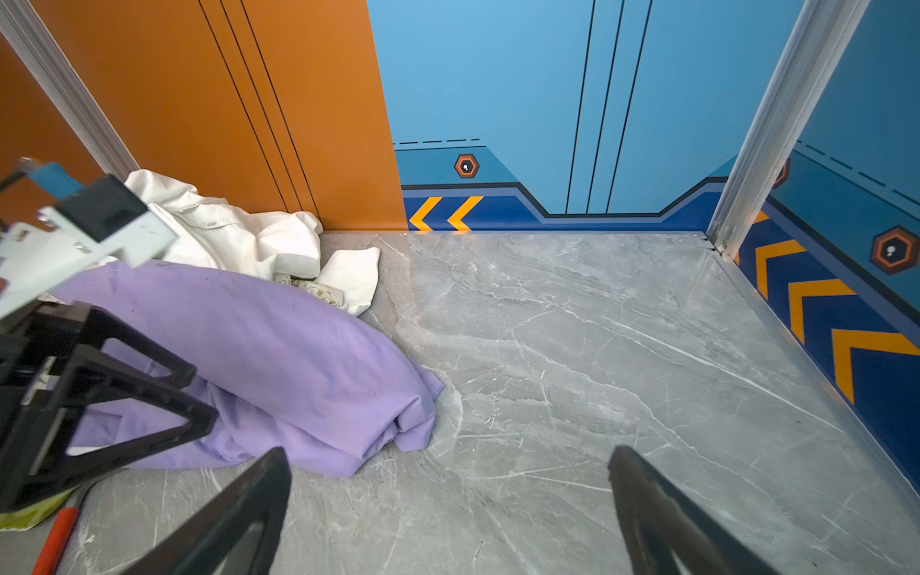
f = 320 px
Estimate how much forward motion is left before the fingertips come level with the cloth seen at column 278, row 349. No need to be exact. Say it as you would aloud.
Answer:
two hundred twenty-seven millimetres
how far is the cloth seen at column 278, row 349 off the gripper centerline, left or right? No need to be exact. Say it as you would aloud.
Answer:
left by one hundred eighty-six millimetres
